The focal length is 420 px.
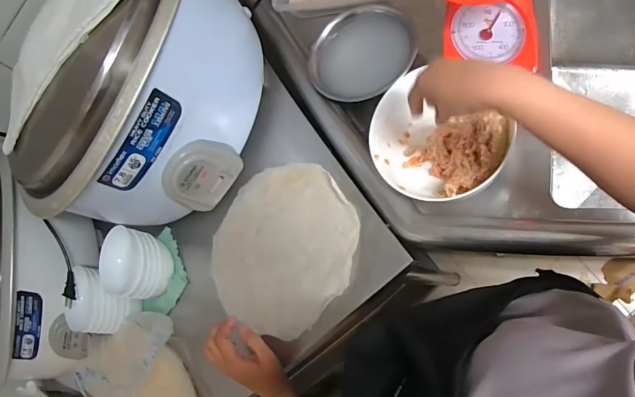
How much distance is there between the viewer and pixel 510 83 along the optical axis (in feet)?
1.067

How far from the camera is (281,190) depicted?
23.90 inches

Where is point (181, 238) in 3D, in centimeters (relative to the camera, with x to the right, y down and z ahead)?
(-24.3, 7.0, 70.4)

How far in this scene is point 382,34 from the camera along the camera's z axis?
58.8 centimetres

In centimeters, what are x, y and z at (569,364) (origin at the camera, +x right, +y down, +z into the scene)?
(14.0, 10.3, 19.9)

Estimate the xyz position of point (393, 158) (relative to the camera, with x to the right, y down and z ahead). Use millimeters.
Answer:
(104, -56, 565)

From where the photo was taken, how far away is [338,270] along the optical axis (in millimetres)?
536

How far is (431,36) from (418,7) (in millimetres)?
61

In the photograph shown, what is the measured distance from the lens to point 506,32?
50.6 cm

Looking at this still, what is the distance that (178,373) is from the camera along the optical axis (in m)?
0.603

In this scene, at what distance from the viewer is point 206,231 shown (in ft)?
2.206

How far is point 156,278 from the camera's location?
63.0 centimetres

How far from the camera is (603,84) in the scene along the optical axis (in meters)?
0.776

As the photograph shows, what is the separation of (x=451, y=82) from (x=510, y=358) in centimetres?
24.4
